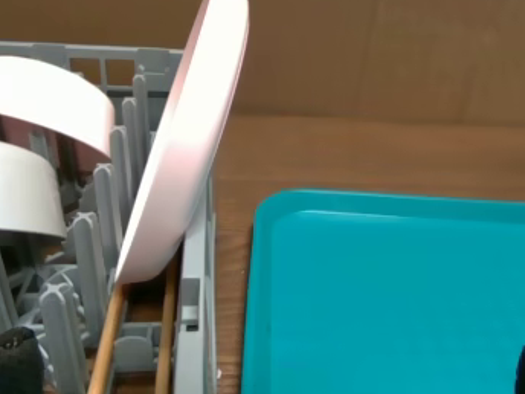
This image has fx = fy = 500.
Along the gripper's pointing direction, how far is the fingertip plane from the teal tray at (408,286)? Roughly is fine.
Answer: 22 cm
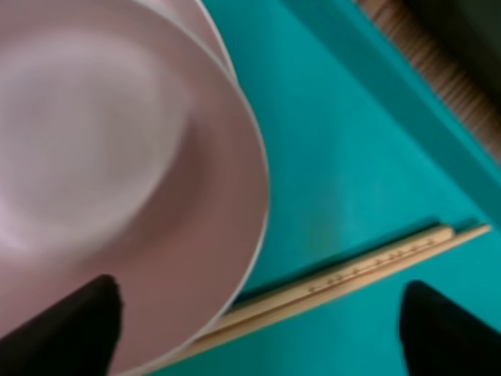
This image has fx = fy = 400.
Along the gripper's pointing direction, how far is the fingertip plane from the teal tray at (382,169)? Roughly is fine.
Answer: 9 cm
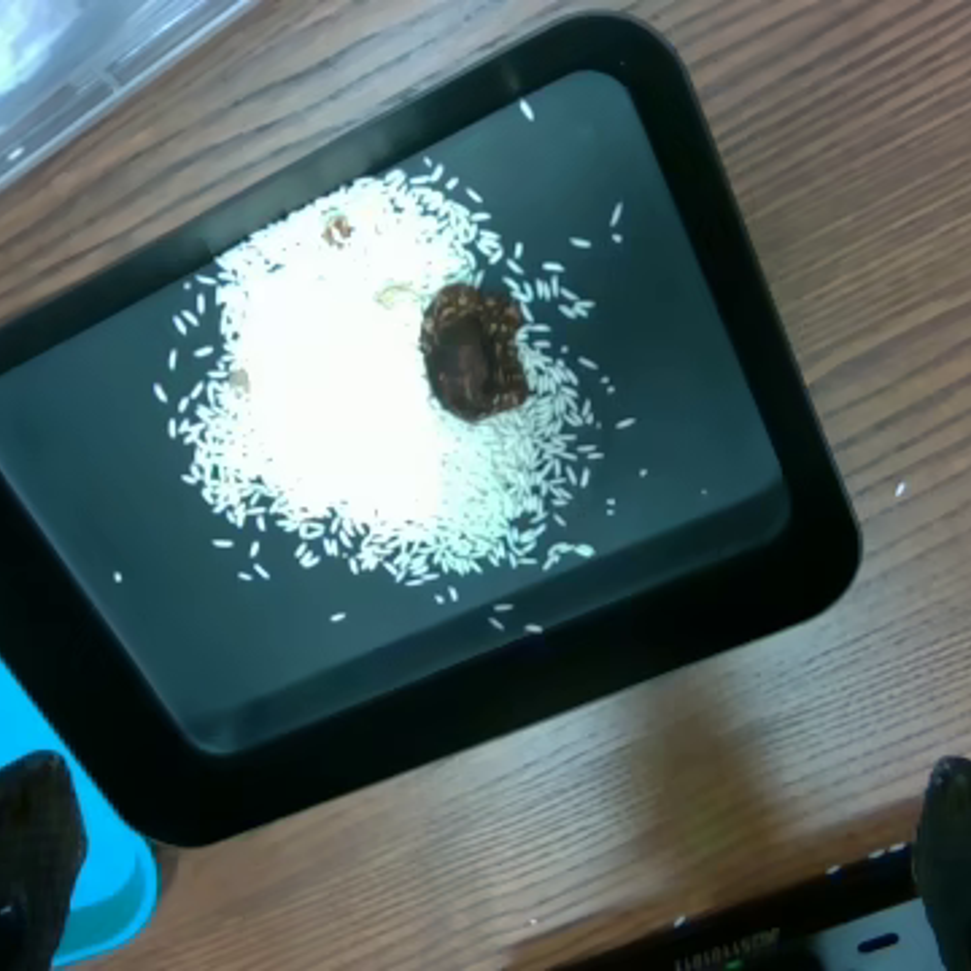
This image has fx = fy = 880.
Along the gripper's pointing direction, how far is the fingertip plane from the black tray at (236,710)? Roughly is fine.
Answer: 20 cm
